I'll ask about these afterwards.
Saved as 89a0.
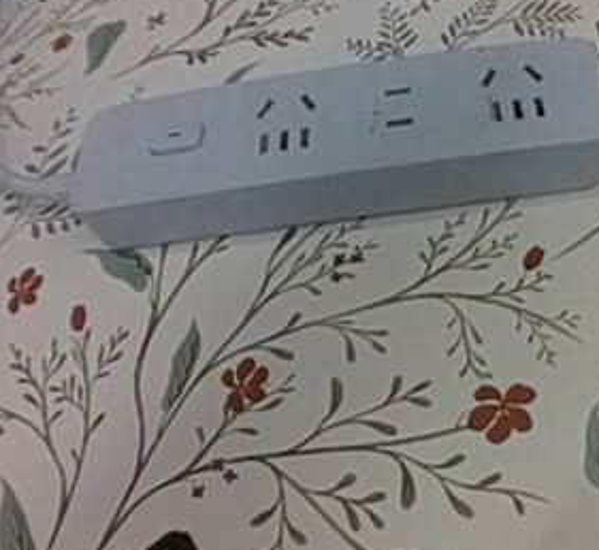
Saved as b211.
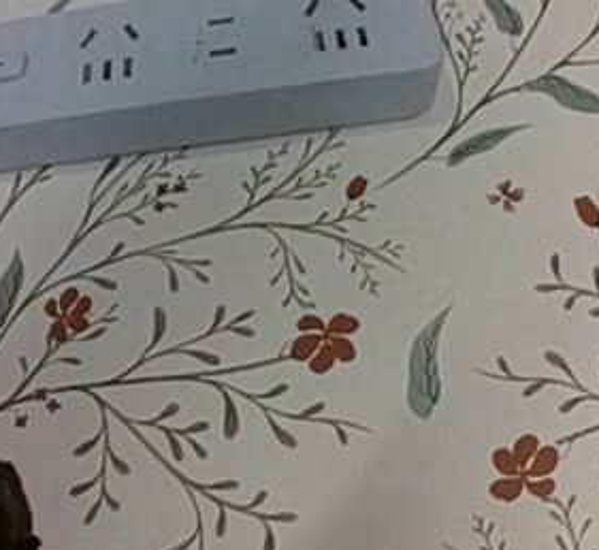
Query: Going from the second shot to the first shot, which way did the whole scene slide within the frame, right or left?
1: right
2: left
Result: 1: right
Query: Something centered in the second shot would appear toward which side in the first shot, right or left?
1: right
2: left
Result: 1: right
